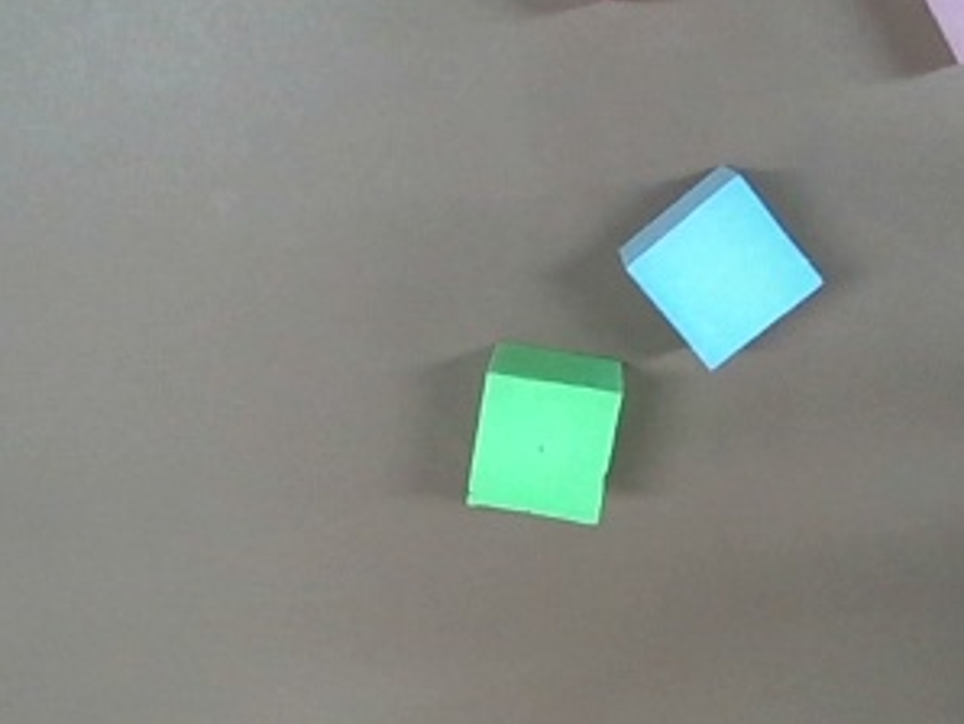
### Camera directions only: what left/right, up/down and forward/back move takes the green cube near (x=551, y=405) to the light blue block near (x=716, y=260)?
[A] left 2.7 in; up 2.4 in; back 0.6 in [B] right 2.7 in; up 2.4 in; back 0.6 in [C] right 2.7 in; down 2.4 in; back 0.6 in [D] left 2.7 in; down 2.4 in; back 0.6 in
B

### Is the light blue block near (x=716, y=260) skinnier than 2 in?
[A] No [B] Yes
A

